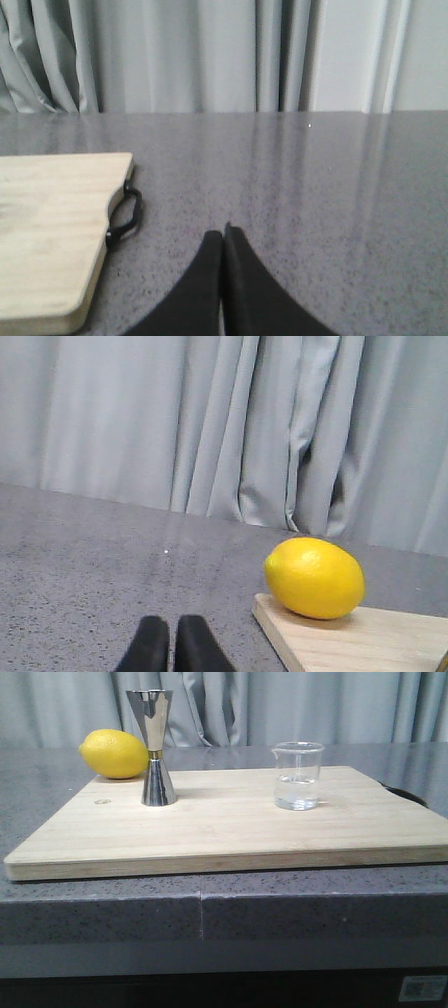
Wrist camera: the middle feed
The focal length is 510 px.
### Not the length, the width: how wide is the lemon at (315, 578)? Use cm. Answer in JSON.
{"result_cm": 8.5}

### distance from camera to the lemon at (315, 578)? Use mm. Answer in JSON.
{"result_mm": 397}

